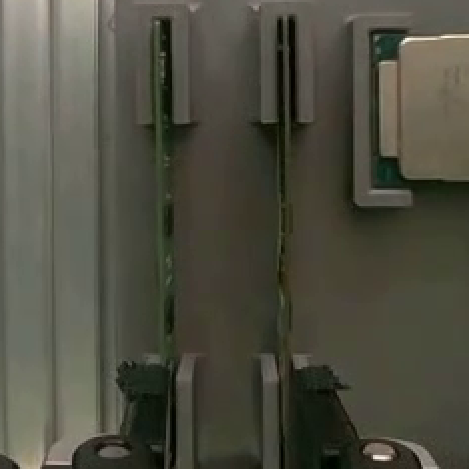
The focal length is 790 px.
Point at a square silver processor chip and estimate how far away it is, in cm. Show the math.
Position in the image: (462, 82)
Edges: (463, 36), (463, 180)
Size in pixels = 180 − 36 = 144 px
Physical size ≈ 4.3 cm
Distance from the camera = focal length × physical size ÷ size in pixels = 790 × 4.3 ÷ 144 = 23.6 cm
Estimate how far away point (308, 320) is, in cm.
25.1
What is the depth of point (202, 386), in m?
0.251
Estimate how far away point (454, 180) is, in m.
0.247
